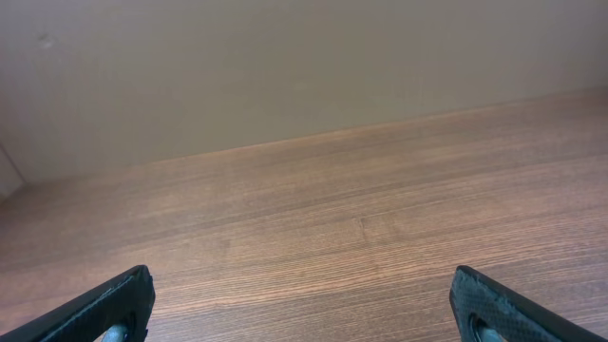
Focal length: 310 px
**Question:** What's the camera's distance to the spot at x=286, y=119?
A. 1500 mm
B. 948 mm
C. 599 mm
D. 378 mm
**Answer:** C. 599 mm

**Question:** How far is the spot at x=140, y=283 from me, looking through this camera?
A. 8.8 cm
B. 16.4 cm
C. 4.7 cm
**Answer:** A. 8.8 cm

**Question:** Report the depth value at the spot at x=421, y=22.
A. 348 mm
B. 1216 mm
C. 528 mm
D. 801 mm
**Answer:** C. 528 mm

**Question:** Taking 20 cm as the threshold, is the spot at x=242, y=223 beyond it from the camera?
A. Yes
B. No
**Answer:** A. Yes

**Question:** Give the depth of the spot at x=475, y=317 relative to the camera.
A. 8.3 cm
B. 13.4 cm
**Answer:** A. 8.3 cm

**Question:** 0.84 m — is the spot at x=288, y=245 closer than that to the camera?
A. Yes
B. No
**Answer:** A. Yes

